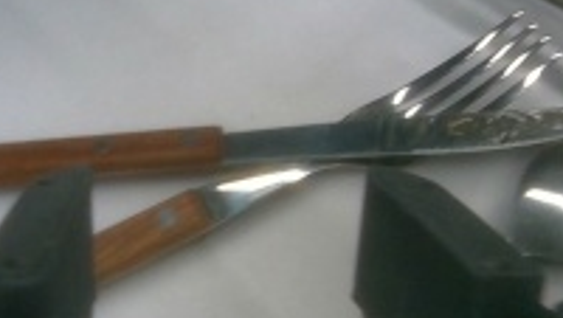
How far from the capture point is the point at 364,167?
185 millimetres

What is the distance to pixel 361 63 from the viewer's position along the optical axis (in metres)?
0.203

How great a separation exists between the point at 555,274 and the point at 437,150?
4.2 centimetres

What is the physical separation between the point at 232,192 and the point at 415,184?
8.1 cm

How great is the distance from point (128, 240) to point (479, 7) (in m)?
0.134

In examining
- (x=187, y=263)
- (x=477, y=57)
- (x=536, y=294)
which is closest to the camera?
(x=536, y=294)

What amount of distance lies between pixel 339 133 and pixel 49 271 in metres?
0.121

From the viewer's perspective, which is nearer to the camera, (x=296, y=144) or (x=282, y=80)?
(x=296, y=144)

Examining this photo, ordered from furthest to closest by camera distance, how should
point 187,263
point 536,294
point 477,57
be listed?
point 477,57, point 187,263, point 536,294

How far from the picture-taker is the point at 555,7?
0.206m

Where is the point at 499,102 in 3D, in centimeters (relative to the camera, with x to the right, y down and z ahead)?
(6.0, -1.6, 18.7)

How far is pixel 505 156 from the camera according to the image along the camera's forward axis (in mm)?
184

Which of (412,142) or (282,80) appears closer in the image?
(412,142)

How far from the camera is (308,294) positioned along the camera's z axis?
0.550ft

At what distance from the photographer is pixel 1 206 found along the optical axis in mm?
185

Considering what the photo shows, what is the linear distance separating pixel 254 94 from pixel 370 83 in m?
0.036

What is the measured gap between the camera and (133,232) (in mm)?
164

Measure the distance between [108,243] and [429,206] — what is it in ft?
0.328

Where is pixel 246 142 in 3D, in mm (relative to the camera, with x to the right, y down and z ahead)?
(-11, -5, 180)

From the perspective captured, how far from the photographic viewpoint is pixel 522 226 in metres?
0.172

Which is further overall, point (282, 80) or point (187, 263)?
point (282, 80)

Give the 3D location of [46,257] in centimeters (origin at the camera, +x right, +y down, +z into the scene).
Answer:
(-2.9, 1.2, 7.1)

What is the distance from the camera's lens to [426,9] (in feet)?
0.693
